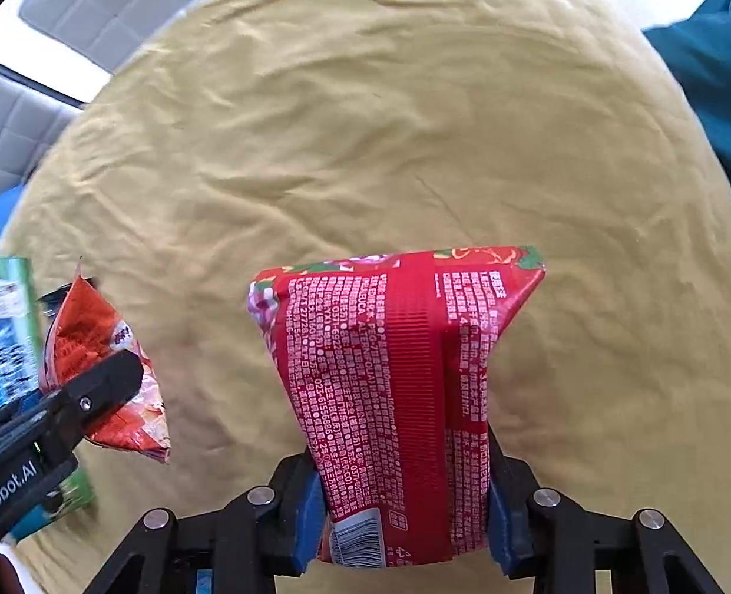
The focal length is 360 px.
**Question:** Quick one: depth of point column 594, row 478? Round it.
**Answer:** Roughly 5 inches.

**Question:** Which one's further back, point column 179, row 116 or point column 549, row 53?
**Answer:** Point column 179, row 116.

**Question:** What's the camera depth reading for the red snack packet near column 400, row 394? Round it.
**Answer:** Roughly 3 inches.

**Question:** Depth estimate for point column 453, row 152, please. Round it.
**Answer:** Roughly 6 inches.

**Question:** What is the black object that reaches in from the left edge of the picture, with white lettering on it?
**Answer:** Part of a robot arm or gripper

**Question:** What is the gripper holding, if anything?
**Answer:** A red packet with white printed text

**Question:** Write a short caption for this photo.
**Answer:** Robot gripper with a red packet over yellowish cloth

